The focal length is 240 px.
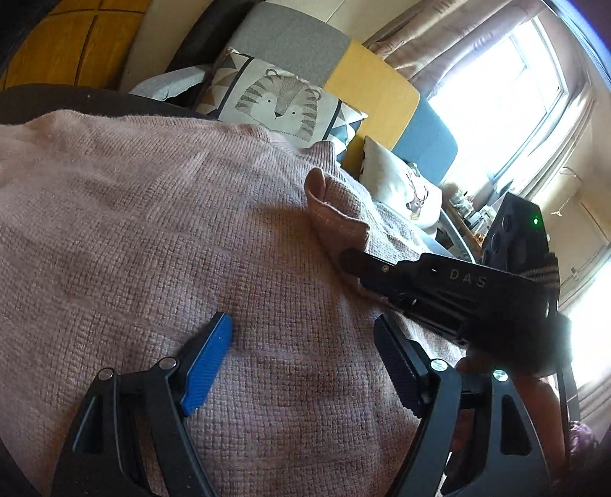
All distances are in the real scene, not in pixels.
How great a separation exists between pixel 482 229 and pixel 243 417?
1.72m

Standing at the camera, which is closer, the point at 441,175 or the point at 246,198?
the point at 246,198

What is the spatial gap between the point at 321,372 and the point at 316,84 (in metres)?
0.83

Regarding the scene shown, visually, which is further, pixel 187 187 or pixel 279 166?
pixel 279 166

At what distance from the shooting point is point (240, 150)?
0.705 ft

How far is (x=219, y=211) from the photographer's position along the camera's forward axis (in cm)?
15.3

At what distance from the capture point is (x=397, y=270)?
5.34 inches

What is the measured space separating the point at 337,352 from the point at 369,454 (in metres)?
0.07

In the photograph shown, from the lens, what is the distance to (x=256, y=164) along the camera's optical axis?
0.21 meters

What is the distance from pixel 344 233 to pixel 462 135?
56.93 inches

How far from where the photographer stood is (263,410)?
89 millimetres

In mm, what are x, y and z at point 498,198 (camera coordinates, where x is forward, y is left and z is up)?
(1327, -1520, 449)

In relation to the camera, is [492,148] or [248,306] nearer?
[248,306]

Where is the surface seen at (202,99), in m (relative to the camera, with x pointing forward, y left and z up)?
(0.539, 0.292, 0.460)

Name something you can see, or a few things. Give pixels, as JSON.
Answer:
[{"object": "sleeve", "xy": [336, 214]}]

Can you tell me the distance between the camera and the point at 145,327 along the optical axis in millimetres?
84

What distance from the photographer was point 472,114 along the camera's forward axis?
2.991 ft

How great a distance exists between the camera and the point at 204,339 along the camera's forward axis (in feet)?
0.28
